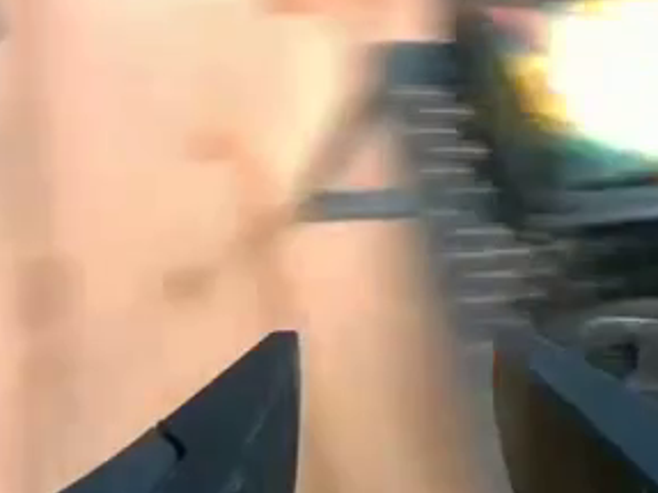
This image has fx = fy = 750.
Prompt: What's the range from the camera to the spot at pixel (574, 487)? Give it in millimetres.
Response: Looking through the camera, the spot at pixel (574, 487) is about 78 millimetres away.

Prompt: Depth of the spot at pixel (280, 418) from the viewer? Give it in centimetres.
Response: The distance from the camera to the spot at pixel (280, 418) is 8.7 centimetres.

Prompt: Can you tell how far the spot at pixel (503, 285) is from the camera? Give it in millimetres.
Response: The camera is separated from the spot at pixel (503, 285) by 242 millimetres.

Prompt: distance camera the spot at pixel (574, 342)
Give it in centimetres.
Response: From the viewpoint of this photo, the spot at pixel (574, 342) is 24.2 centimetres away.

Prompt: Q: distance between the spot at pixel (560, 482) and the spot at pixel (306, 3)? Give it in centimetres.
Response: Measured point to point, the spot at pixel (560, 482) and the spot at pixel (306, 3) are 41.4 centimetres apart.

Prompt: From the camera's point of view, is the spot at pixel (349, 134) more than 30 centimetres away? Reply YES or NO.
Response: YES

